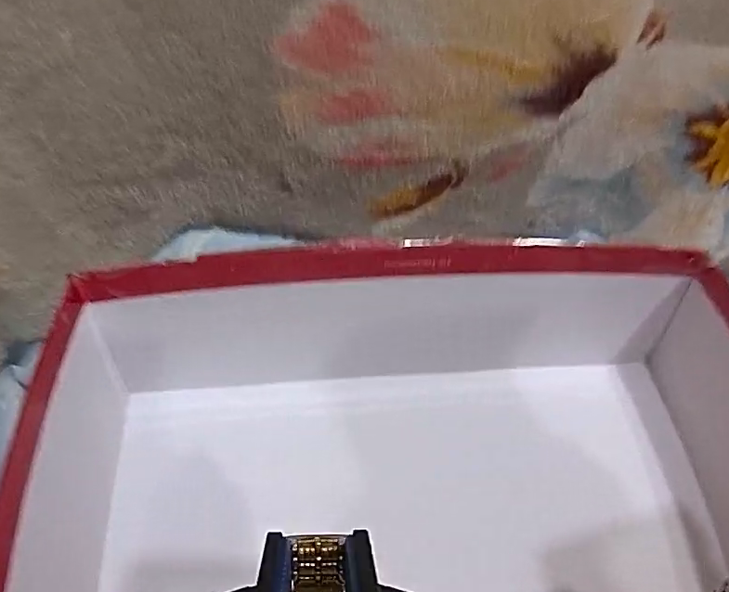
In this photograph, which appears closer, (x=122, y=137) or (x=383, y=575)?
(x=383, y=575)

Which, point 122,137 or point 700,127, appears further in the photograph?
point 700,127

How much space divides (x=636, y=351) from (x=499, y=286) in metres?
0.11

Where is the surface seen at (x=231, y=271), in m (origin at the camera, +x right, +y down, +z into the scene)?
(-0.060, -0.012, 0.257)

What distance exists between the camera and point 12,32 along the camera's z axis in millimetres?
197

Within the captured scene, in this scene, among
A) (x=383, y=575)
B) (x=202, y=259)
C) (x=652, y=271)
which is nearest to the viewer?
(x=383, y=575)

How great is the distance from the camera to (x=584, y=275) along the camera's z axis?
275 millimetres

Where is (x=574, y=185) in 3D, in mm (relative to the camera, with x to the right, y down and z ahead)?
(123, -68, 318)

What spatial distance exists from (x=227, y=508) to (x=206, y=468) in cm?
2.7

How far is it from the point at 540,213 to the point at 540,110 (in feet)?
0.25

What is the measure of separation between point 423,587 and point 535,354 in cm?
14.6

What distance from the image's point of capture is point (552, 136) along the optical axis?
0.948ft

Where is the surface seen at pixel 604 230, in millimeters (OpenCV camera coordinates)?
(153, -46, 345)

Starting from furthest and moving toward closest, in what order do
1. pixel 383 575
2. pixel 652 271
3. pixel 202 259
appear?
pixel 652 271
pixel 202 259
pixel 383 575

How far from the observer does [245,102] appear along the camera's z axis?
0.25m

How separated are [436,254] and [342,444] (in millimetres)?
106

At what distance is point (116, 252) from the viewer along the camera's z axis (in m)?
0.30

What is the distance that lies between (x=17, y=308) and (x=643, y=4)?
38.1 cm

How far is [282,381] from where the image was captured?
1.005 feet

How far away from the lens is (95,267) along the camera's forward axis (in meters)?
0.30

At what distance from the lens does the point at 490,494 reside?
0.861 feet

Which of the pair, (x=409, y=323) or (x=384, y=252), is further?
(x=409, y=323)

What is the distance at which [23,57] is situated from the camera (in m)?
0.21
